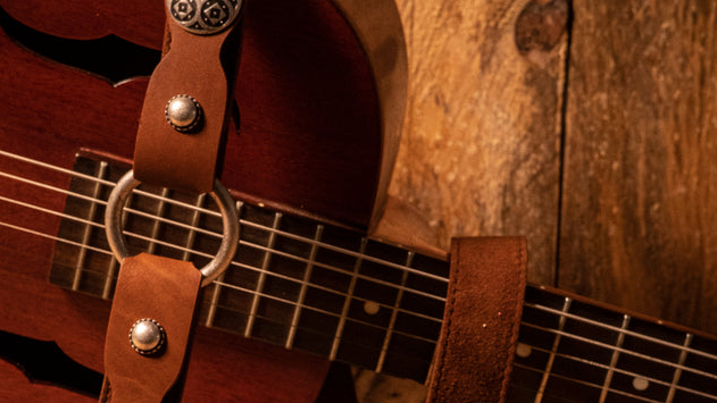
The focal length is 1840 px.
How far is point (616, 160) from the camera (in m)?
0.917
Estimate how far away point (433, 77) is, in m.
0.930
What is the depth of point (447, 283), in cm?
78.8
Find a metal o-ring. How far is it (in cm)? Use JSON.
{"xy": [223, 210], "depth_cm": 73.6}
